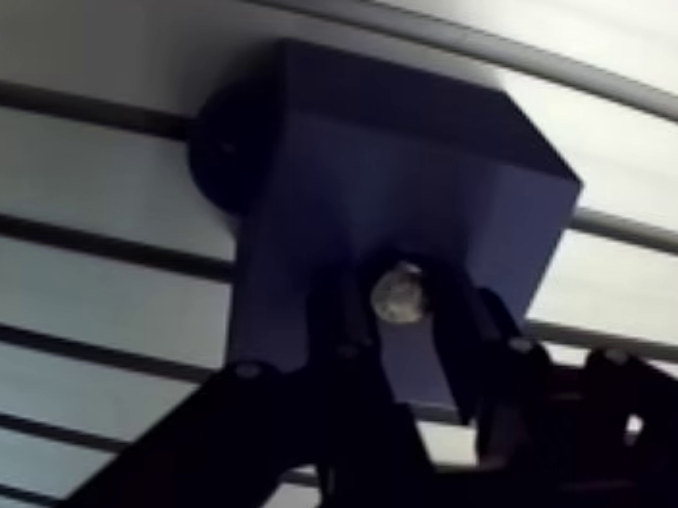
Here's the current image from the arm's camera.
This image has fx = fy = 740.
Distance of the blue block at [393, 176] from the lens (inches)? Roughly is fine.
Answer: 7 in
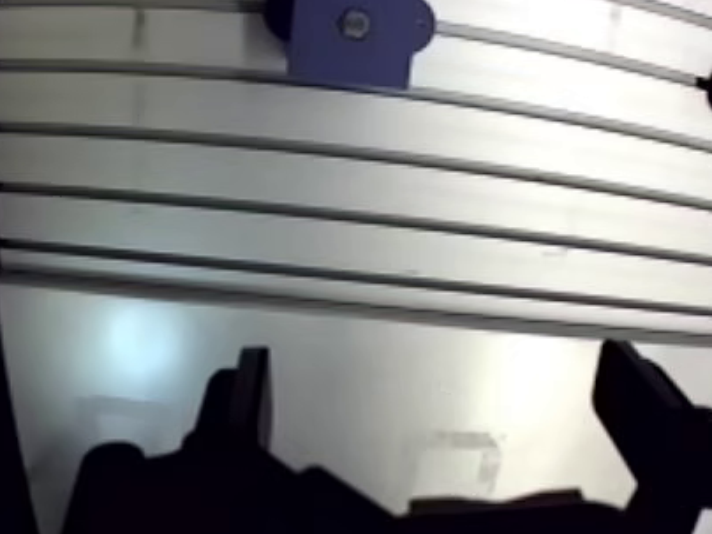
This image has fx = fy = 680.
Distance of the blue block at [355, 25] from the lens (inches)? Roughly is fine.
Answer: 15 in
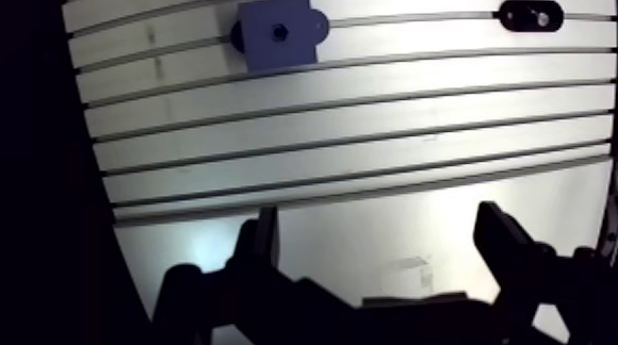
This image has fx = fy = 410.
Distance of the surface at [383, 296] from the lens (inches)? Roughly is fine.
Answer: 24 in
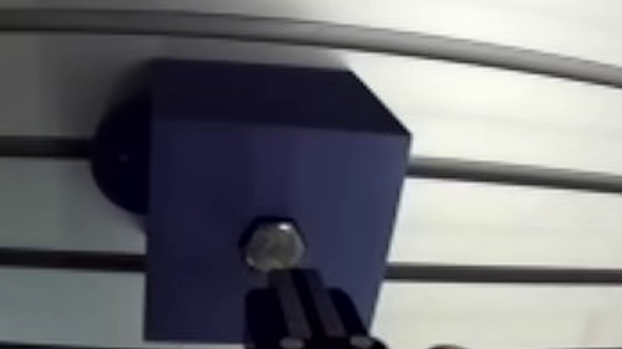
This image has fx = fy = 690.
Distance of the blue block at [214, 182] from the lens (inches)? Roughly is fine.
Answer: 8 in
